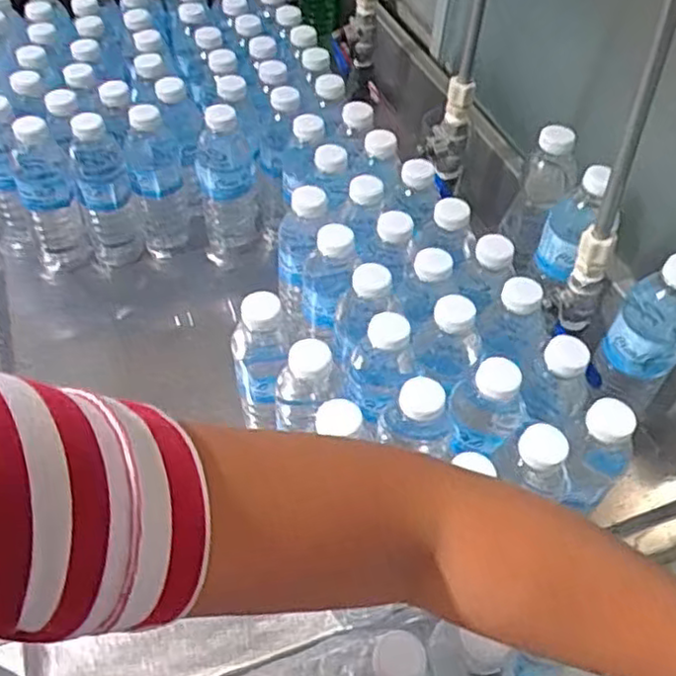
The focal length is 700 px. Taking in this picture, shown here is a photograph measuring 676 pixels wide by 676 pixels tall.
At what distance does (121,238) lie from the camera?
0.827 meters

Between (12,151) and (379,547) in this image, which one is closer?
(379,547)

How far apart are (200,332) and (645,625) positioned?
57.9cm

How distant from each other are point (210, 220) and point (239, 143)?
0.096 metres

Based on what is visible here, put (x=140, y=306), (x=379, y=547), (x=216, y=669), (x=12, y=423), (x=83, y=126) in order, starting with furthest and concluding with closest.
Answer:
(x=140, y=306) > (x=83, y=126) > (x=216, y=669) > (x=379, y=547) > (x=12, y=423)

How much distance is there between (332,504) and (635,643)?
0.160m

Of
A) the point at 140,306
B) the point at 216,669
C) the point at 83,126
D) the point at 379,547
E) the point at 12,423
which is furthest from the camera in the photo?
the point at 140,306

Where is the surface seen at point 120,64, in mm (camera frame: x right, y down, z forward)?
(-271, -340, 871)

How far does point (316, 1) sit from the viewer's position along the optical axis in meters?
1.273

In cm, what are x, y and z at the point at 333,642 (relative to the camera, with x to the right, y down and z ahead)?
(-0.3, 23.7, 54.5)

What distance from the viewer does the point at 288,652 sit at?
0.539 m

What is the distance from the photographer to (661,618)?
0.327m

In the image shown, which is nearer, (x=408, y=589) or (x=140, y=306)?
(x=408, y=589)

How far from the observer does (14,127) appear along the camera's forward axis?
2.370 ft

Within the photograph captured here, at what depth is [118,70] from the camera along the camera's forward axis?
874mm

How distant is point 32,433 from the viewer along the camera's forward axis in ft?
0.758

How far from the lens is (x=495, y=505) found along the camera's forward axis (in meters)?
0.320

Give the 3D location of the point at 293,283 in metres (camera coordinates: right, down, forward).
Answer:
(-0.044, -0.053, 0.678)

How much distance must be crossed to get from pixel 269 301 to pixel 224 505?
0.935 ft

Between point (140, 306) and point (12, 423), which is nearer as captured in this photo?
point (12, 423)

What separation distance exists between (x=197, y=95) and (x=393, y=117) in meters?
0.364

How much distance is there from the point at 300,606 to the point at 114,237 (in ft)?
2.020

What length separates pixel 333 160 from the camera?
707mm
